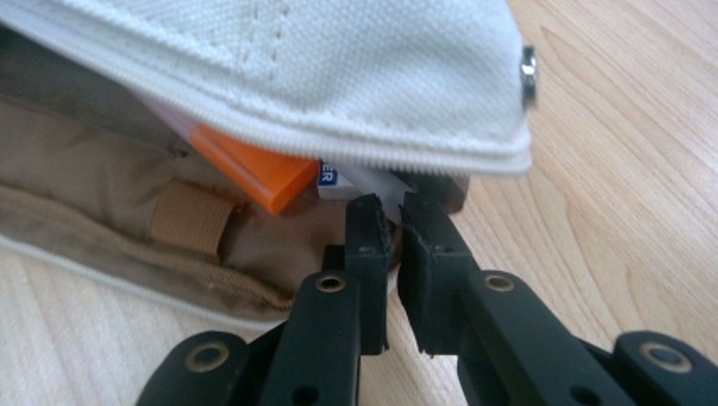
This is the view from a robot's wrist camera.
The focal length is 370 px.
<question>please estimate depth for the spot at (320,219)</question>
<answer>13.3 centimeters</answer>
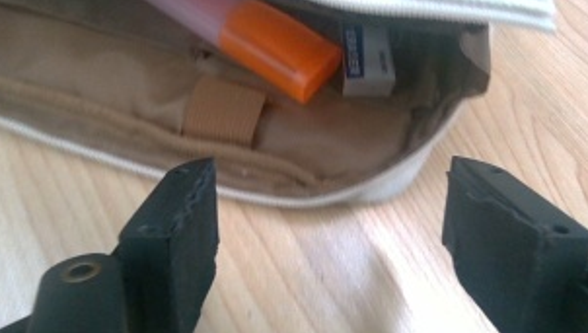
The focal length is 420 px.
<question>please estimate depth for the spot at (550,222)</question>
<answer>7.1 centimeters</answer>
